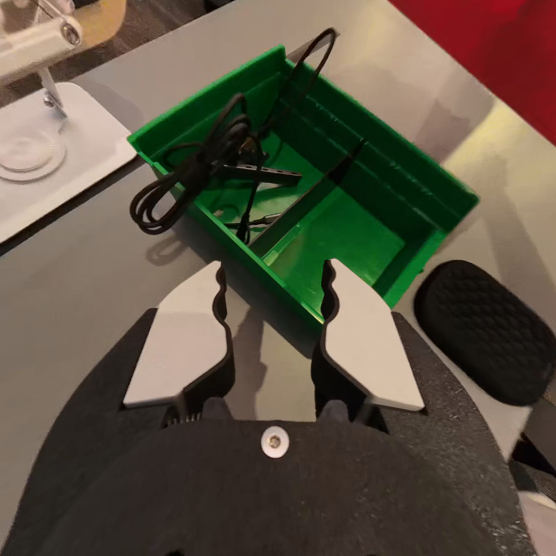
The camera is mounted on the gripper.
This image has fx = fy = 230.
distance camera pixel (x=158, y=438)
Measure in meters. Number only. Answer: 0.05
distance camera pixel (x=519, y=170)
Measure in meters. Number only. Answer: 0.40
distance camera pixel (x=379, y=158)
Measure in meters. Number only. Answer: 0.28
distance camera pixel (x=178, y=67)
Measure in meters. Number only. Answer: 0.37
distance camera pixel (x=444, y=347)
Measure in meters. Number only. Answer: 0.29
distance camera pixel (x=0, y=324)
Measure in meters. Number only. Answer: 0.25
